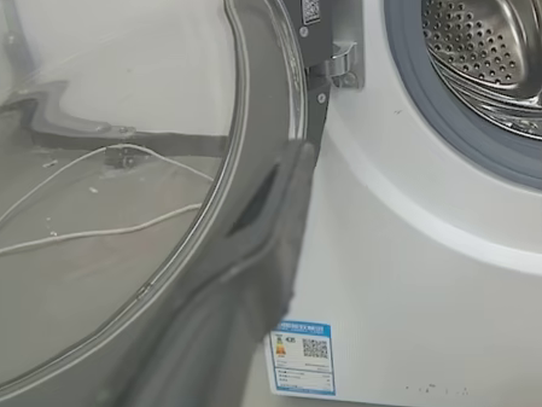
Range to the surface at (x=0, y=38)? about 30.9 centimeters
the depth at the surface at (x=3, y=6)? about 30.3 centimeters
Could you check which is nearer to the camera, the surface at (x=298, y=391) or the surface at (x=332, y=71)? the surface at (x=332, y=71)
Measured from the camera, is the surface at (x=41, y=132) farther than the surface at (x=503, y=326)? nope
